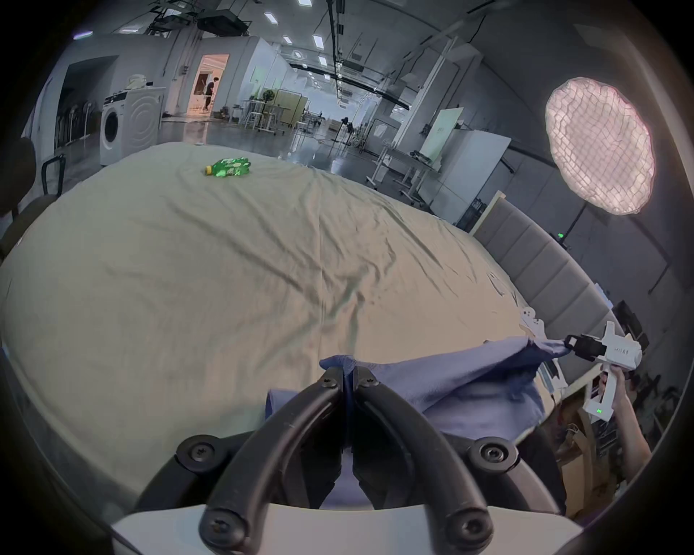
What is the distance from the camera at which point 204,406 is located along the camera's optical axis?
15.7 centimetres

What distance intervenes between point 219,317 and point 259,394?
0.375 feet

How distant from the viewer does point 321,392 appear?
77 millimetres

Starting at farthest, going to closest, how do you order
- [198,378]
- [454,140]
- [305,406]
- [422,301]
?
[454,140] → [422,301] → [198,378] → [305,406]

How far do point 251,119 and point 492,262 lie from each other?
6035 mm

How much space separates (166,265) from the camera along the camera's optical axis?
0.248m

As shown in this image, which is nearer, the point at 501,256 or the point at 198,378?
the point at 198,378

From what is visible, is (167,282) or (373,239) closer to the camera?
(167,282)

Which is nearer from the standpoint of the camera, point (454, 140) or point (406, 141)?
point (454, 140)

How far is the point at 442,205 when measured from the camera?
10.400 feet

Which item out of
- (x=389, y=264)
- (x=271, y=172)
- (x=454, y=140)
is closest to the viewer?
(x=389, y=264)

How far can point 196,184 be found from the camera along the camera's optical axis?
1.451 feet

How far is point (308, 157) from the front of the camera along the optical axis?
10.651 ft

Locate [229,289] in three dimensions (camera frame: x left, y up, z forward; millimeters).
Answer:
(176, -16, 276)

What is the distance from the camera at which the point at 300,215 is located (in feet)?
1.678

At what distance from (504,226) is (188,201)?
148.6cm

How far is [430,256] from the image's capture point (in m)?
0.654

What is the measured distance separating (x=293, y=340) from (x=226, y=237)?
24.3 cm

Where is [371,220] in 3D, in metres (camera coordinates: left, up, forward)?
(-0.081, 0.196, 0.674)

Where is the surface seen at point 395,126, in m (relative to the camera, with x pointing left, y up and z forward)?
(-1.591, 4.998, 5.449)

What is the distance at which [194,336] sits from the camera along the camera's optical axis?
0.205 m

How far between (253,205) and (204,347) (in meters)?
0.382

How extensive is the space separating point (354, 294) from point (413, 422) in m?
0.320
